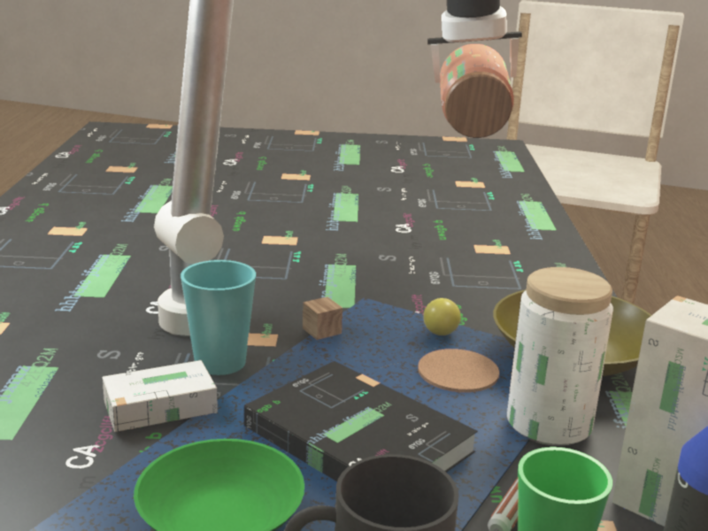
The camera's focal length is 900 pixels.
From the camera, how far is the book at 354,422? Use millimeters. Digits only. 820
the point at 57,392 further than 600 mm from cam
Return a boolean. true
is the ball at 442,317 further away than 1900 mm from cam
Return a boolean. false
